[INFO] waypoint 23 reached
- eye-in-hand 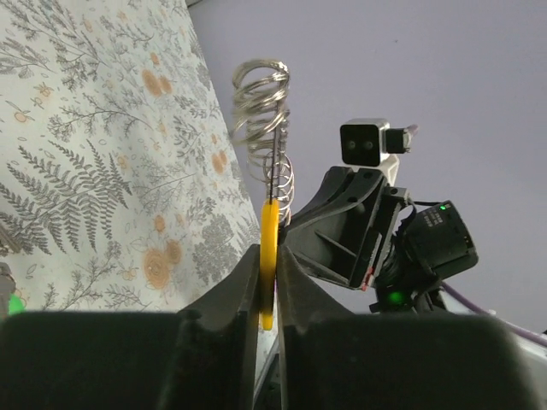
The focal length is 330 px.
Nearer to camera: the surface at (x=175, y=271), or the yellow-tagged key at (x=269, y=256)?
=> The yellow-tagged key at (x=269, y=256).
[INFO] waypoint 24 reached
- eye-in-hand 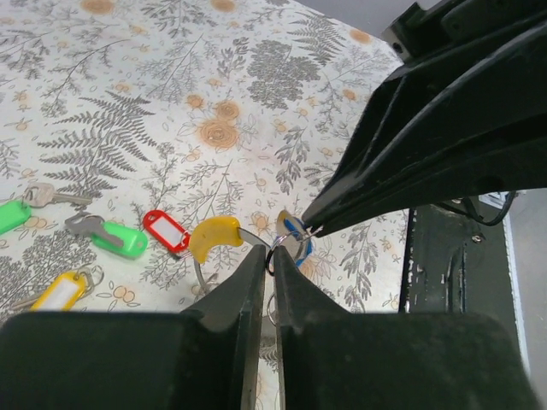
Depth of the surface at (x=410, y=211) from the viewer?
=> About 381 millimeters.
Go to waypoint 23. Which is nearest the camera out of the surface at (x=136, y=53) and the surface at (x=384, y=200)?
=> The surface at (x=384, y=200).
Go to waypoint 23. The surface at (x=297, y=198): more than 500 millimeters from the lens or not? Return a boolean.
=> True
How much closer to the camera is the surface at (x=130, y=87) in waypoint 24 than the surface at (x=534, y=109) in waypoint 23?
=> 245 millimeters.
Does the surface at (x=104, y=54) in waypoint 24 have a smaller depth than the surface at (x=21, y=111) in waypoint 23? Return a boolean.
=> False
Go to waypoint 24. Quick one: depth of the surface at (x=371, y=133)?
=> About 163 millimeters.
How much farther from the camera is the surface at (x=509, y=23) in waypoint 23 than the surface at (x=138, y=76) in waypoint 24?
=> 222 millimeters.
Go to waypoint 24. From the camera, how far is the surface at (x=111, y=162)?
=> About 316 millimeters.
